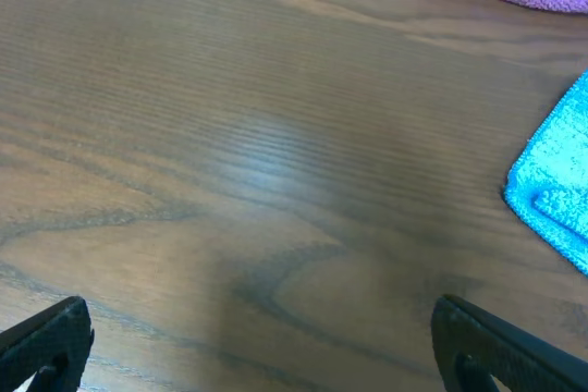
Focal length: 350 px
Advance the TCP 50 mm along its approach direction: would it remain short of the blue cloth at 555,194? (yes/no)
Yes.
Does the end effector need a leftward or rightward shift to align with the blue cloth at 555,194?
Pretty sure it's right.
